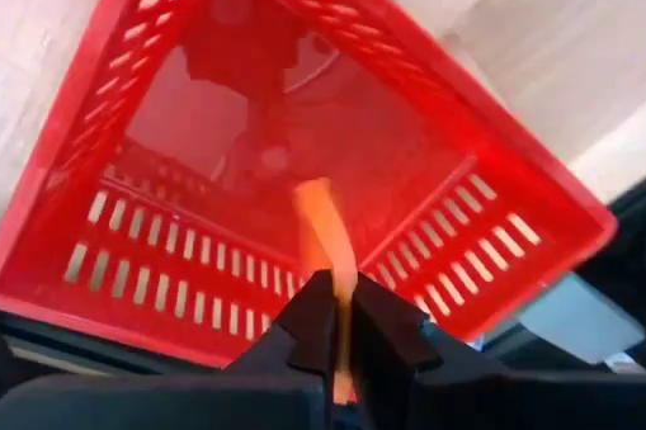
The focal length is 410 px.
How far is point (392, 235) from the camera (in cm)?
18.9
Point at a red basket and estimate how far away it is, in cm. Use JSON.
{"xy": [245, 90], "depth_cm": 14.0}
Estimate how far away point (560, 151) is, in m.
0.180
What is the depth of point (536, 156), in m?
0.104
